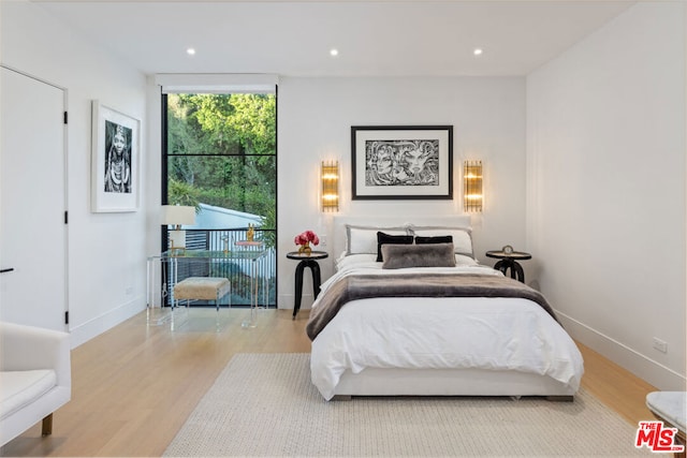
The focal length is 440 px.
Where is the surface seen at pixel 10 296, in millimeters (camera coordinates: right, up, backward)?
(-2443, -496, -3254)

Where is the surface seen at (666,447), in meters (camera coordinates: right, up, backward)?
(1.44, -0.98, -1.98)

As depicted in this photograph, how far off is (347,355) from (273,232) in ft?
9.82

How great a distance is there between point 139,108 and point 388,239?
3.31 m

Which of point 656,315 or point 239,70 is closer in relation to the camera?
point 656,315

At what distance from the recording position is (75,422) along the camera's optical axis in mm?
2592

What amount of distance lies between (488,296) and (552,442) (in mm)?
972

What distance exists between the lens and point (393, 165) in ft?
17.9

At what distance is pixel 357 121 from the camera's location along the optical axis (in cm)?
543

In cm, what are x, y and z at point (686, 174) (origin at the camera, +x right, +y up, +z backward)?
(227, 36, -294)

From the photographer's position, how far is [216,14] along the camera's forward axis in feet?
12.1

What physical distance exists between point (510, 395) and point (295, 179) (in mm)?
3491

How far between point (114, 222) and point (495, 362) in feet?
13.1

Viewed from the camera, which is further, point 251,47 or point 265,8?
point 251,47

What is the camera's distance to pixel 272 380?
3.25 meters

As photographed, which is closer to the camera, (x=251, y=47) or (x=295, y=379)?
(x=295, y=379)

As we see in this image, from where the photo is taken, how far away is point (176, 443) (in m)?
2.37

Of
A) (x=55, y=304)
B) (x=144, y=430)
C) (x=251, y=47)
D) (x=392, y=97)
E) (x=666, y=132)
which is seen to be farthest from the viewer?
(x=392, y=97)

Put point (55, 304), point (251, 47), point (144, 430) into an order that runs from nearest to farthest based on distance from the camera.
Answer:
1. point (144, 430)
2. point (55, 304)
3. point (251, 47)

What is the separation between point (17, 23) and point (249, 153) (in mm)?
2646

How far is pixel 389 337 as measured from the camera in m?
2.86

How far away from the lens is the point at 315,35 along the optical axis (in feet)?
13.6

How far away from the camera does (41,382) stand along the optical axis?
2.24 m
